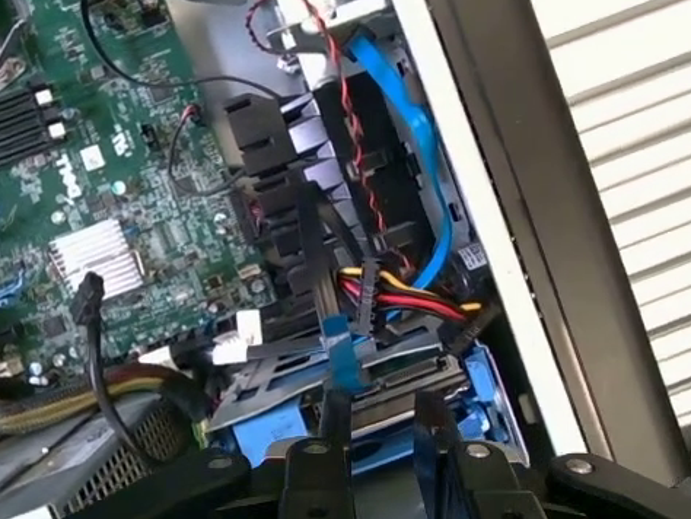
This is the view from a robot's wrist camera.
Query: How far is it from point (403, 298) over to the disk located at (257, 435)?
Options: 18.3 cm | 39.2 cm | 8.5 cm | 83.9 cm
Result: 8.5 cm
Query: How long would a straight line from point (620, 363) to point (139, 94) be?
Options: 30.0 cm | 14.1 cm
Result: 30.0 cm
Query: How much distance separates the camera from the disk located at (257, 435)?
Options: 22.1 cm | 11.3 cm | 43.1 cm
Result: 22.1 cm
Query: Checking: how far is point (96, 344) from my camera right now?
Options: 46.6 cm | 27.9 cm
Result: 27.9 cm
